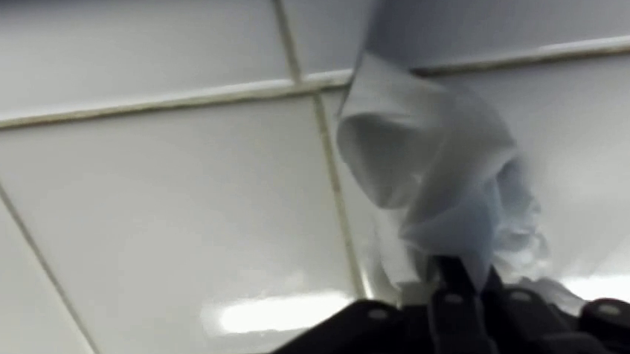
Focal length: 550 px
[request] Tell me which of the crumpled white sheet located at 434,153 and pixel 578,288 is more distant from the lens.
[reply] Pixel 578,288.
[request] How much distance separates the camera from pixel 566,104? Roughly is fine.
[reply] The camera is 15 cm from pixel 566,104.
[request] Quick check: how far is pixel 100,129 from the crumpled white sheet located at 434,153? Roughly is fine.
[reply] I'd say 10 cm.
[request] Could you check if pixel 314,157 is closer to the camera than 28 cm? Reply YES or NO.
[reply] YES
